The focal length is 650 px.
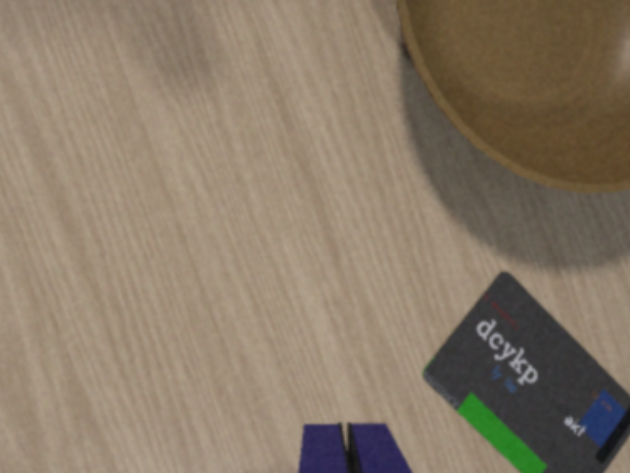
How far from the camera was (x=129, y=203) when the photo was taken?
0.22m

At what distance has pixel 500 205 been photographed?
0.867 ft

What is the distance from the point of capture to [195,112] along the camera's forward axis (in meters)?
0.23

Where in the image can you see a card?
[534,392]

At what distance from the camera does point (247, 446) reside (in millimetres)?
234

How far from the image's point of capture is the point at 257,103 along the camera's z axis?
0.23 meters

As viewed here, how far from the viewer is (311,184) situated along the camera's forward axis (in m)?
0.24

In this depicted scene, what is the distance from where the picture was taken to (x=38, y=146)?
21.1cm

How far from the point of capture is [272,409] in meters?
0.24
